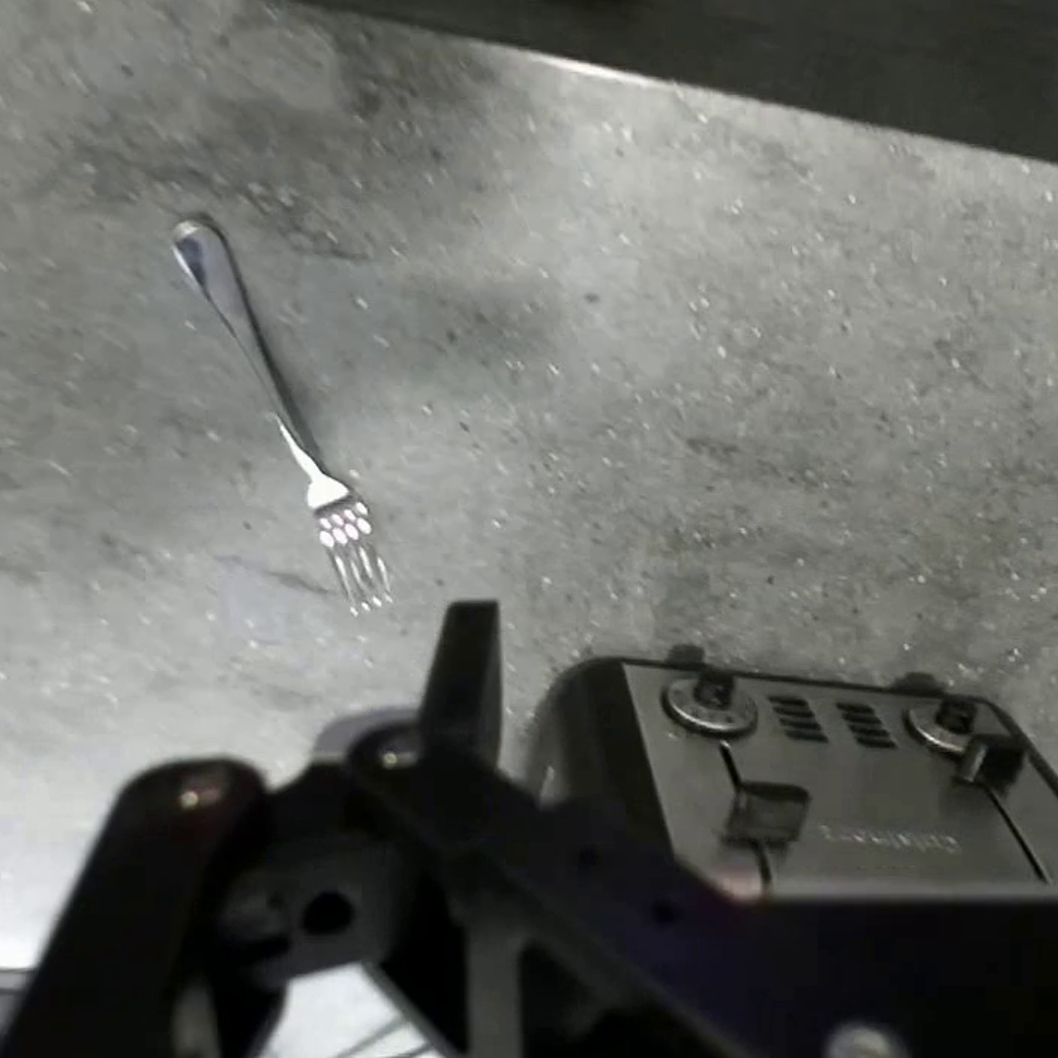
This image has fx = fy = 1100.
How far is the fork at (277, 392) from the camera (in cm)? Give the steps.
True size ≈ 21.1 cm
Endpoints: (191, 217), (382, 605)
Size in pixels = sqrt((382 - 191)^2 + (605 - 217)^2) = 432 px
Depth = focal length * true size / size in pixels = 1100 * 21.1 / 432 = 53.7 cm
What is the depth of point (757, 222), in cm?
51.2
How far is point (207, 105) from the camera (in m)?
0.460
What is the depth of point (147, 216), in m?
0.476
